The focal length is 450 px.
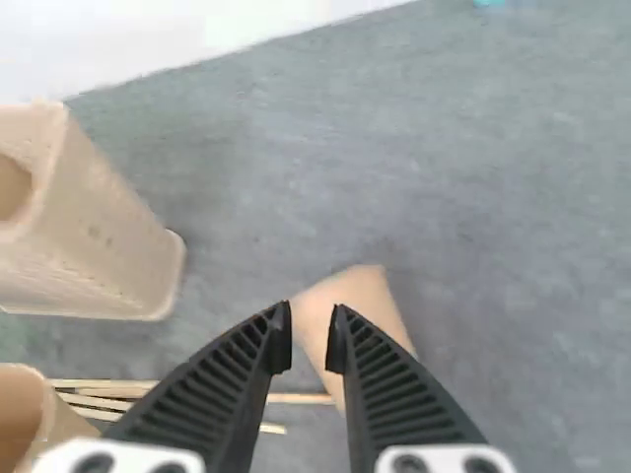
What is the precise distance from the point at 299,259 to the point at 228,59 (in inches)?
8.37

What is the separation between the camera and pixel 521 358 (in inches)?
11.63

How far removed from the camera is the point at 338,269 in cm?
33.0

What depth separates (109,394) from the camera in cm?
31.2

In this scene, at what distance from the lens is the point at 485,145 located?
14.00 inches

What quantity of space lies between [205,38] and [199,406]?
404 millimetres

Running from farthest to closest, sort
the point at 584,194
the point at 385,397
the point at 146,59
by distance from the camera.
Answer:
the point at 146,59 → the point at 584,194 → the point at 385,397

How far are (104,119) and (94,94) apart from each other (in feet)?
0.115

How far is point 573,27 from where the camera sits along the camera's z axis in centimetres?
39.1

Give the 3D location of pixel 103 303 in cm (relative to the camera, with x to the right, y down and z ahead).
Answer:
(-14.0, 4.8, 30.1)

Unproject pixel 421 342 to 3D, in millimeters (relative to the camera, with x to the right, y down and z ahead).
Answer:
(75, 75, 305)

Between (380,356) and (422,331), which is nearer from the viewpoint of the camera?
(380,356)

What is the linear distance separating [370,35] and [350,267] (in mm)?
222

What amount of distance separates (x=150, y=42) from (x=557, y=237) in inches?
14.94

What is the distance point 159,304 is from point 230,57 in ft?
0.784

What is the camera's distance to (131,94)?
16.43 inches

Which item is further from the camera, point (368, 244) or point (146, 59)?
point (146, 59)

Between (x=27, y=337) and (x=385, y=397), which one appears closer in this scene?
(x=385, y=397)

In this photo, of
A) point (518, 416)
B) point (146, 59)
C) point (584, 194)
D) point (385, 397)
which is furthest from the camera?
point (146, 59)

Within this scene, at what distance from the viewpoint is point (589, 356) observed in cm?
29.2

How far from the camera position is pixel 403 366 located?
101 millimetres

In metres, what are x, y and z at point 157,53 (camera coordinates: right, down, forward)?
(-0.145, -0.167, 0.422)

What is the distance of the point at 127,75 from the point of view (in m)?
0.430
